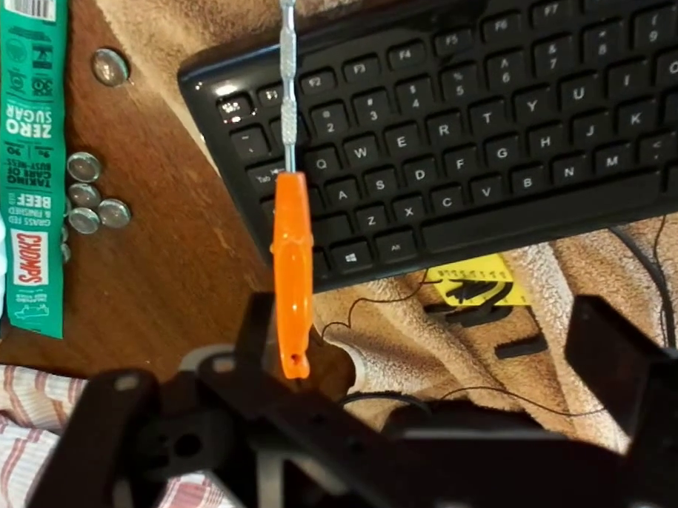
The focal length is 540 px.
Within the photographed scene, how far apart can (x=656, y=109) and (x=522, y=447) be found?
0.199m

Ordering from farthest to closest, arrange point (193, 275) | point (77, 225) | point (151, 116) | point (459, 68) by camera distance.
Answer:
point (193, 275) > point (77, 225) > point (151, 116) > point (459, 68)

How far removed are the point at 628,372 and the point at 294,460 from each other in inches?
3.44

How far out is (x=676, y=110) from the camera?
23.8 cm

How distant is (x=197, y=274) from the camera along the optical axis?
1.164ft

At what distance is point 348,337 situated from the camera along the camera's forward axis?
0.369 m

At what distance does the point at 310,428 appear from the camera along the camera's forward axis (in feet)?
0.289

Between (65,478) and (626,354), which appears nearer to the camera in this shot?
(65,478)

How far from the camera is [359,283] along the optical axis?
12.67 inches

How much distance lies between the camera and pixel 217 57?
228 millimetres

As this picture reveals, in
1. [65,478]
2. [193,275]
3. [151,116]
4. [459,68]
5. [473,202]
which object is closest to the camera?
[65,478]

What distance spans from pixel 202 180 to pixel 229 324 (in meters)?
0.115

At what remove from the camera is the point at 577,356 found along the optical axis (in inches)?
6.17

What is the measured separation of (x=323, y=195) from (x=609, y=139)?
5.18 inches

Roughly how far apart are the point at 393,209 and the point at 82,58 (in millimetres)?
177

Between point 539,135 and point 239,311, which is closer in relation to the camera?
point 539,135

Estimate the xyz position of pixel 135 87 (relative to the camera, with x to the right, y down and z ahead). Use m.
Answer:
(-0.107, -0.088, 0.282)

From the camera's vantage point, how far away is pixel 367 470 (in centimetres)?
7.8

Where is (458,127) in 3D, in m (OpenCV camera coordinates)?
(0.052, -0.056, 0.241)

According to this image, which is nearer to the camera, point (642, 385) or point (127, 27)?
point (642, 385)

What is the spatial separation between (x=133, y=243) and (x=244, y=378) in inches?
10.28

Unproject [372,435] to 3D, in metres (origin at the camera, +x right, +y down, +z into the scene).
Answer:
(0.005, 0.029, 0.088)

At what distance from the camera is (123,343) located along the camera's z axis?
0.399 meters
